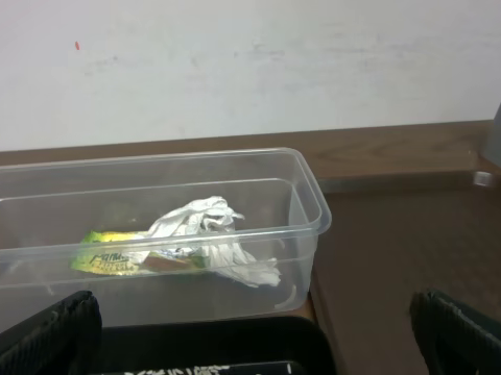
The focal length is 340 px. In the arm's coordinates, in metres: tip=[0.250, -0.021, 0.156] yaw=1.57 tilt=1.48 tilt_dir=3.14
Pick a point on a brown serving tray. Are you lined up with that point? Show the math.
Brown serving tray: pixel (456, 232)
Where the gripper would land if lowered straight down: below the image
Offset right in the image ≈ 0.226 m
Offset up in the image ≈ 0.231 m
Image right, in the arm's axes = (cos(yaw), sin(yaw)) = (cos(1.57), sin(1.57)) = (0.001, 1.000)
Image up, in the arm's axes = (-sin(yaw), cos(yaw)) = (-1.000, 0.001)
Move = offset right × image right + offset up × image up = 0.226 × (0.001, 1.000) + 0.231 × (-1.000, 0.001) = (-0.231, 0.226) m
Goal = tip + move = (0.250, -0.021) + (-0.231, 0.226) = (0.019, 0.205) m
Length of the move = √((-0.231)² + 0.226²) = 0.323 m
Lined up (within 0.02 m)? 0.323 ≥ 0.02, so no
